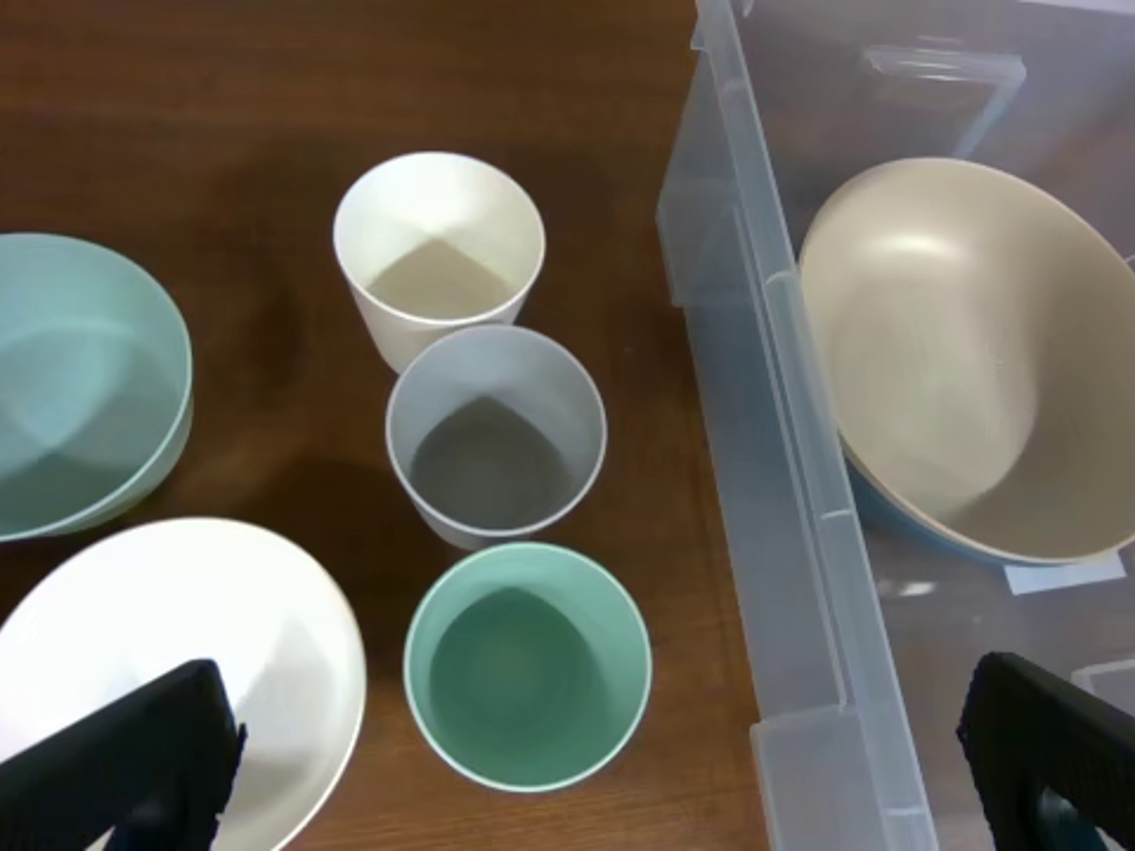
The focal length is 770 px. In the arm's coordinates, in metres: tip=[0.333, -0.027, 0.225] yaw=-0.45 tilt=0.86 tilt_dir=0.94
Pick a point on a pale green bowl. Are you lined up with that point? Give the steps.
Pale green bowl: at (3, 377)
Where the gripper would land, going straight down: (490, 727)
Error right in the image ≈ -0.208 m
Error up in the image ≈ 0.132 m
Image right, in the arm's axes = (cos(yaw), sin(yaw)) = (cos(-0.45), sin(-0.45)) = (0.900, -0.435)
Image up, in the arm's axes = (-sin(yaw), cos(yaw)) = (0.435, 0.900)
Move = error right × image right + error up × image up = -0.208 × (0.900, -0.435) + 0.132 × (0.435, 0.900) = (-0.130, 0.209) m
New position = tip + move = (0.333, -0.027) + (-0.130, 0.209) = (0.203, 0.182) m
Length of the move = √((-0.130)² + 0.209²) = 0.246 m
Lined up (within 0.02 m)? 0.246 ≥ 0.02, so no
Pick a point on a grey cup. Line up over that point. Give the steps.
Grey cup: at (497, 438)
Where the gripper would land, going straight down: (490, 727)
Error right in the image ≈ -0.005 m
Error up in the image ≈ 0.122 m
Image right, in the arm's axes = (cos(yaw), sin(yaw)) = (cos(-0.45), sin(-0.45)) = (0.900, -0.435)
Image up, in the arm's axes = (-sin(yaw), cos(yaw)) = (0.435, 0.900)
Move = error right × image right + error up × image up = -0.005 × (0.900, -0.435) + 0.122 × (0.435, 0.900) = (0.049, 0.112) m
New position = tip + move = (0.333, -0.027) + (0.049, 0.112) = (0.382, 0.085) m
Length of the move = √(0.049² + 0.112²) = 0.122 m
Already lined up (within 0.02 m)? 0.122 ≥ 0.02, so no
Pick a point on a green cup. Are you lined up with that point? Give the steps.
Green cup: at (528, 663)
Where the gripper would land, going straight down: (490, 727)
Error right in the image ≈ 0.013 m
Error up in the image ≈ 0.025 m
Image right, in the arm's axes = (cos(yaw), sin(yaw)) = (cos(-0.45), sin(-0.45)) = (0.900, -0.435)
Image up, in the arm's axes = (-sin(yaw), cos(yaw)) = (0.435, 0.900)
Move = error right × image right + error up × image up = 0.013 × (0.900, -0.435) + 0.025 × (0.435, 0.900) = (0.023, 0.017) m
New position = tip + move = (0.333, -0.027) + (0.023, 0.017) = (0.356, -0.010) m
Length of the move = √(0.023² + 0.017²) = 0.029 m
Lined up (within 0.02 m)? 0.029 ≥ 0.02, so no
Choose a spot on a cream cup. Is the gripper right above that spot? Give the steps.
Cream cup: at (440, 249)
Where the gripper would land, going straight down: (490, 727)
Error right in the image ≈ -0.037 m
Error up in the image ≈ 0.201 m
Image right, in the arm's axes = (cos(yaw), sin(yaw)) = (cos(-0.45), sin(-0.45)) = (0.900, -0.435)
Image up, in the arm's axes = (-sin(yaw), cos(yaw)) = (0.435, 0.900)
Move = error right × image right + error up × image up = -0.037 × (0.900, -0.435) + 0.201 × (0.435, 0.900) = (0.054, 0.197) m
New position = tip + move = (0.333, -0.027) + (0.054, 0.197) = (0.387, 0.170) m
Length of the move = √(0.054² + 0.197²) = 0.204 m
Lined up (within 0.02 m)? 0.204 ≥ 0.02, so no
